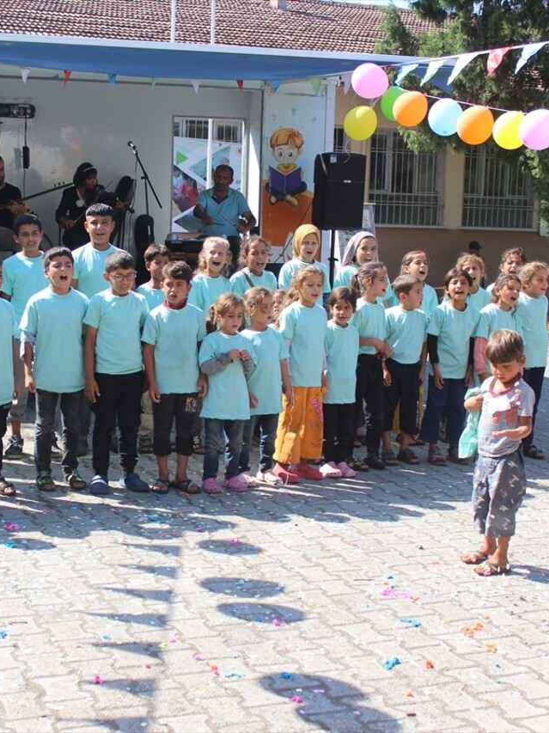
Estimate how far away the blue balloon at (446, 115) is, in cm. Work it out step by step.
Opposite edges: (444, 98), (444, 136)
Physical size ≈ 30.7 cm
Size in the image = 136 - 98 = 38 px
Focal length ≈ 1080 px
Distance = focal length · physical size / size in the image = 1080 · 30.7 / 38 = 872.5 cm
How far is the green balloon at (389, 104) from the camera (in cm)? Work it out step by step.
Opposite edges: (398, 86), (386, 119)
Physical size ≈ 31.7 cm
Size in the image = √((398 - 386)² + (119 - 86)²) = 35 px
Distance = focal length · physical size / size in the image = 1080 · 31.7 / 35 = 978.2 cm
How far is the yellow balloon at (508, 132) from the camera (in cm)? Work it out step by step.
Opposite edges: (508, 111), (508, 150)
Physical size ≈ 28.5 cm
Size in the image = 150 - 111 = 39 px
Distance = focal length · physical size / size in the image = 1080 · 28.5 / 39 = 789.2 cm
